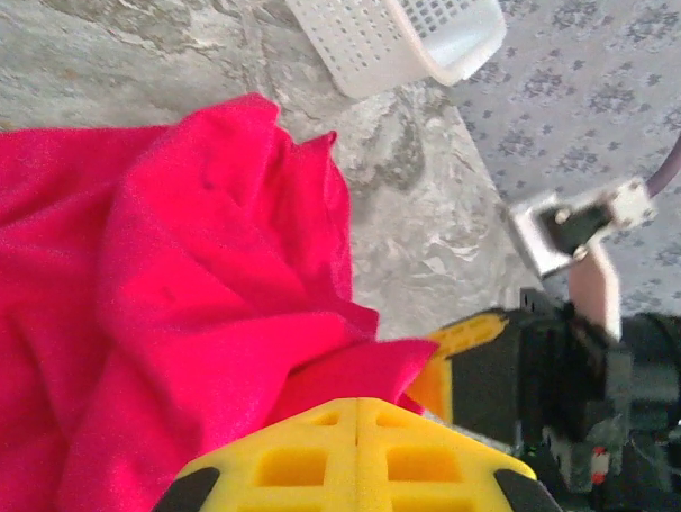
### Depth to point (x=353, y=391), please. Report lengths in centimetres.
about 19.1 centimeters

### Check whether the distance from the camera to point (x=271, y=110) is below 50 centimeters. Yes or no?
yes

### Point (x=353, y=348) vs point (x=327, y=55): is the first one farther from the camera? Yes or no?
no

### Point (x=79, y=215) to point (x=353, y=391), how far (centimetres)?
about 14.8 centimeters

